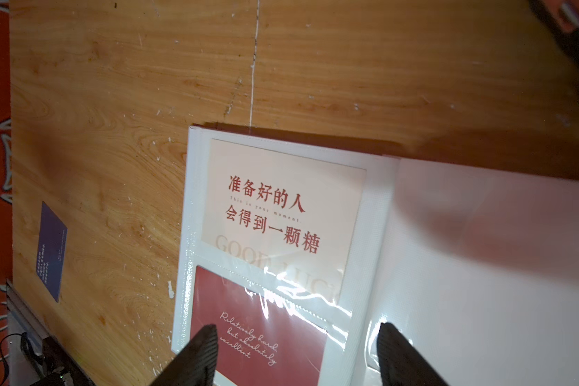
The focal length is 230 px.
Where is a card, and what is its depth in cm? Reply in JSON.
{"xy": [271, 347], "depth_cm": 20.5}
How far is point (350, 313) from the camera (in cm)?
16.7
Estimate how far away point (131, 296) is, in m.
0.317
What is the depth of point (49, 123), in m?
0.387
